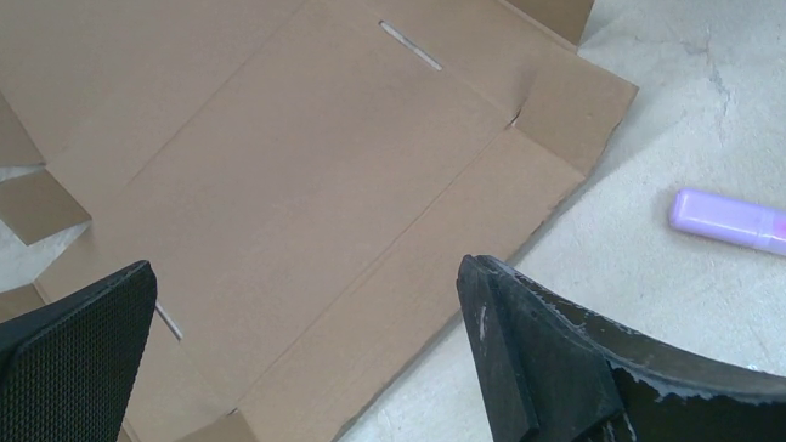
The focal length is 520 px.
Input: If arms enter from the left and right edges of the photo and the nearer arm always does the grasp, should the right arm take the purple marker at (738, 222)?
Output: yes
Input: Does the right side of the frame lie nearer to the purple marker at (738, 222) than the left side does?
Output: yes
